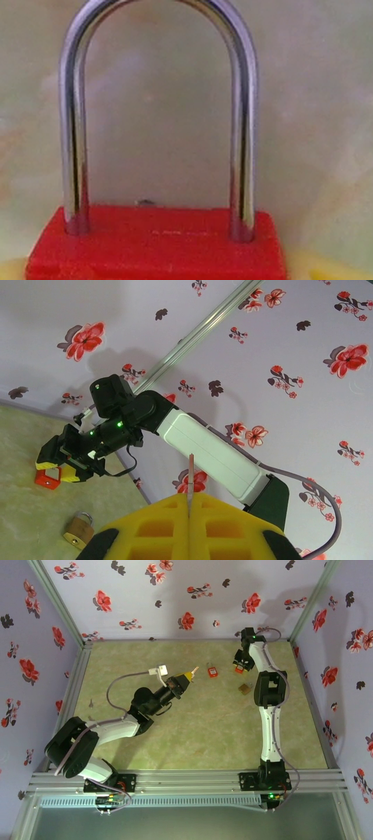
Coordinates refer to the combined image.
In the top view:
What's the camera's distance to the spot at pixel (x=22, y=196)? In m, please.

0.102 m.

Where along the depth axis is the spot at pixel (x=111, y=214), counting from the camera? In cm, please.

9.3 cm.

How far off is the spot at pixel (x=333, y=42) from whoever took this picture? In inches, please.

3.5 in.

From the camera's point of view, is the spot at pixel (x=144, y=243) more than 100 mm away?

No.

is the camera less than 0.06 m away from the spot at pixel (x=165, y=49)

No.

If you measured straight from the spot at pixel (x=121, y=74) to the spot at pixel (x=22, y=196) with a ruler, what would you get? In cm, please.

3.1 cm.

